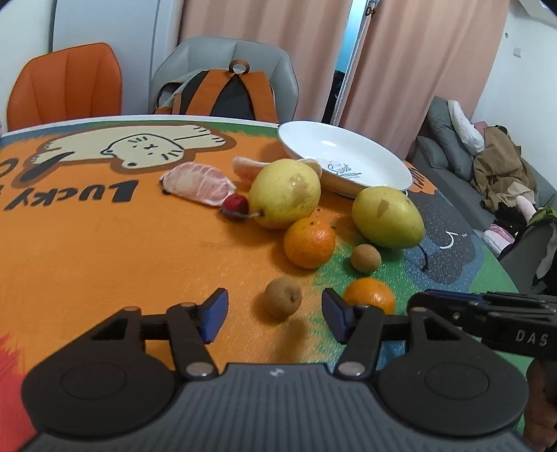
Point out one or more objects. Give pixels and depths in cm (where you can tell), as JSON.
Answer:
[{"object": "white bowl", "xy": [376, 163], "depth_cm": 39.5}, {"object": "backpack", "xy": [226, 90], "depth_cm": 64.6}, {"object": "orange chair", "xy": [66, 85]}, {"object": "sofa", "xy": [463, 163], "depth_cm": 154.5}, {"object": "small brown fruit", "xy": [283, 296], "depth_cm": 16.6}]

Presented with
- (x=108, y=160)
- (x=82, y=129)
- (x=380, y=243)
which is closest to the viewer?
(x=380, y=243)

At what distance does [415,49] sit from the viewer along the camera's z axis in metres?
1.233

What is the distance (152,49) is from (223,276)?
1010 millimetres

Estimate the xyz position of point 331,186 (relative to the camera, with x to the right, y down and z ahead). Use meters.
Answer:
(0.065, -0.054, 0.300)

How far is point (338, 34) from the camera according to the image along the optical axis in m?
1.178

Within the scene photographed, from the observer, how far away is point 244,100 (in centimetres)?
65.2

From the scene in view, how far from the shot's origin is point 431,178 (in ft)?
5.390

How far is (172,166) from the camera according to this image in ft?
0.958

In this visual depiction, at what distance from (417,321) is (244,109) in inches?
27.06

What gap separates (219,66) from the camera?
0.705 metres

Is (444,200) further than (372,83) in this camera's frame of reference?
No

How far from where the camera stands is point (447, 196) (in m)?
1.495

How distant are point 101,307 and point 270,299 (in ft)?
0.394

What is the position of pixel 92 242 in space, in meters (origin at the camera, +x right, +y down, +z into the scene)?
(-0.159, 0.008, 0.183)

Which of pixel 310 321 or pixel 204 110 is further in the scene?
pixel 204 110

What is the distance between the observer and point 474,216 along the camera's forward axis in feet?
4.180

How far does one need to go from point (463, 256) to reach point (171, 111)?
0.727m
